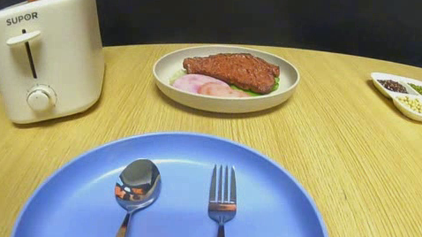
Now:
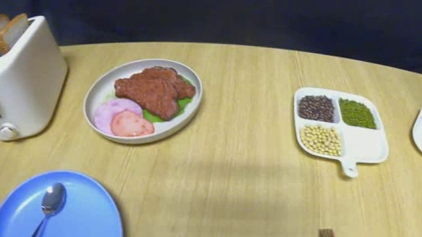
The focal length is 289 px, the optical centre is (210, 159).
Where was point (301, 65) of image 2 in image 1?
[350, 61]
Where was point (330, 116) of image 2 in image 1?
[408, 92]
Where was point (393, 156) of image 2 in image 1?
out of view
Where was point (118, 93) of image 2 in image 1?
[191, 70]
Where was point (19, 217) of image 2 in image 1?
[73, 213]
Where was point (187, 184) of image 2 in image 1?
[329, 149]
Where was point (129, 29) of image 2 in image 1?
[158, 37]
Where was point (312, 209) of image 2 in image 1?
out of view
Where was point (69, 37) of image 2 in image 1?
hidden
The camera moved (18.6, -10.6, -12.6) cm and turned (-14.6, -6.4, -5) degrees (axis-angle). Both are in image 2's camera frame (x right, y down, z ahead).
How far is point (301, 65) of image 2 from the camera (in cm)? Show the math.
Same point in image 1: (350, 61)
Lens distortion: too large to triangulate
Depth ≈ 53.2 cm
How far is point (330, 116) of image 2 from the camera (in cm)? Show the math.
Same point in image 1: (408, 92)
Lens distortion: too large to triangulate
Depth ≈ 42.8 cm
